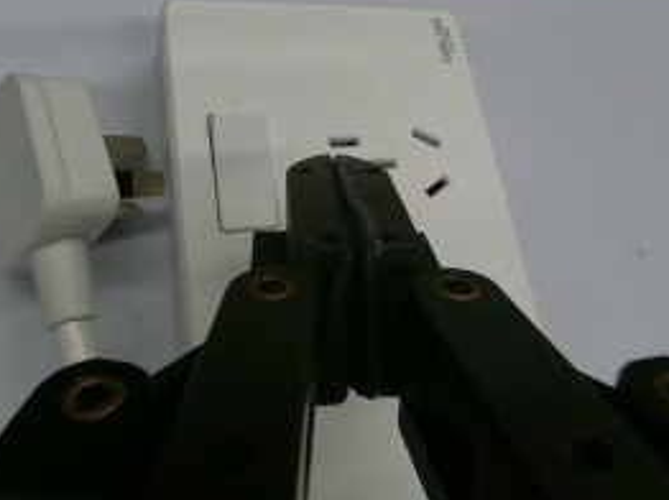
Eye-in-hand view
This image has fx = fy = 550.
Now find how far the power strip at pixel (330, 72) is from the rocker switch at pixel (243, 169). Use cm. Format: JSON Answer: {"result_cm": 3.8}
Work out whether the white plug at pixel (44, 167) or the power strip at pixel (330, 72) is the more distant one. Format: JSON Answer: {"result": "power strip"}
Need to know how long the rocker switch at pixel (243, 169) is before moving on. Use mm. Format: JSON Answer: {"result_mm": 29}
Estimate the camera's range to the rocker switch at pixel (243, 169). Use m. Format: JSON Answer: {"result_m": 0.131}
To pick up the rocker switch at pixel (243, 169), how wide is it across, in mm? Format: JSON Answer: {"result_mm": 15}
